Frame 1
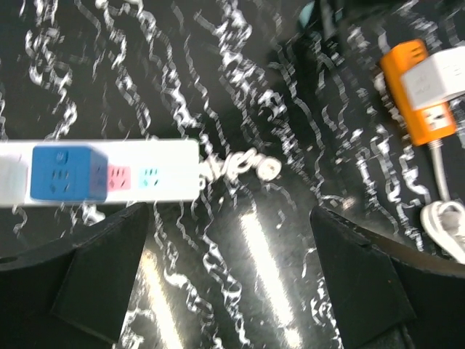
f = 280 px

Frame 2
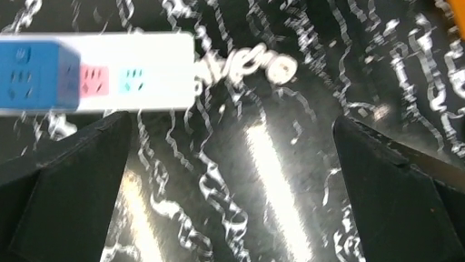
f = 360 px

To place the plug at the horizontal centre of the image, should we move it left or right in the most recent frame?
right
